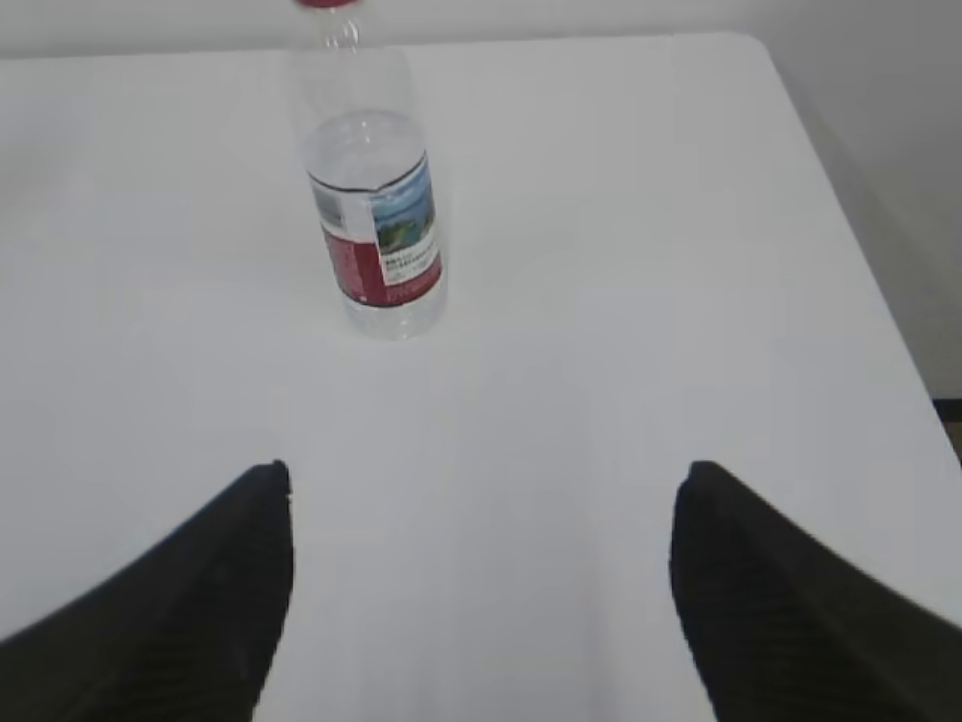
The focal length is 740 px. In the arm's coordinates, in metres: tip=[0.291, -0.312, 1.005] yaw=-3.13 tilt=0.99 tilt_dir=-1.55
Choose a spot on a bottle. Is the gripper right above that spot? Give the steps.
Bottle: pixel (363, 146)
Spot straight below the gripper: (482, 683)
Offset right in the picture ≈ -0.050 m
Offset up in the picture ≈ 0.209 m
Picture right, in the arm's axes = (cos(yaw), sin(yaw)) = (cos(-3.13), sin(-3.13)) = (-1.000, -0.012)
Picture up, in the arm's axes = (-sin(yaw), cos(yaw)) = (0.012, -1.000)
Move = offset right · picture right + offset up · picture up = -0.050 · (-1.000, -0.012) + 0.209 · (0.012, -1.000) = (0.053, -0.208) m
Target = tip + move = (0.291, -0.312) + (0.053, -0.208) = (0.344, -0.520) m
Distance to move = √(0.053² + (-0.208)²) = 0.215 m
Lined up (within 0.02 m)? 0.215 ≥ 0.02, so no
